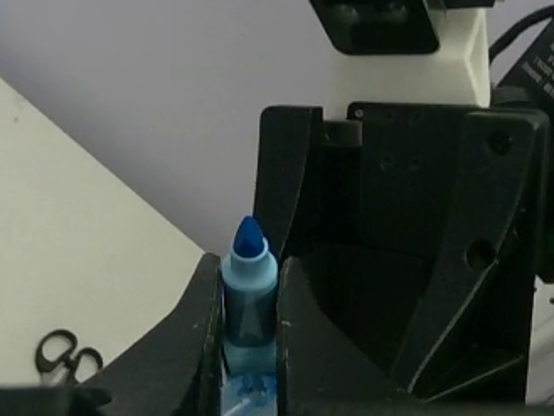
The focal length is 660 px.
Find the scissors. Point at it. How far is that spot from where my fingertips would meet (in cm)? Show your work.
Where the fingertips would meet: at (251, 300), depth ≈ 14.8 cm
Scissors: at (54, 354), depth ≈ 55.3 cm
Forward = object depth − fingertip depth = 55.3 − 14.8 = 40.5 cm
Right of the fingertips ≈ -18.9 cm
Down from the fingertips ≈ 11.3 cm
Straight-line distance = √(forward² + right² + down²) = √(40.5² + (-18.9)² + 11.3²) = 46.1 cm
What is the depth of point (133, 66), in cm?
81.7
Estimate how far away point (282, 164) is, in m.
0.222
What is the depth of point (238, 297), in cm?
12.5
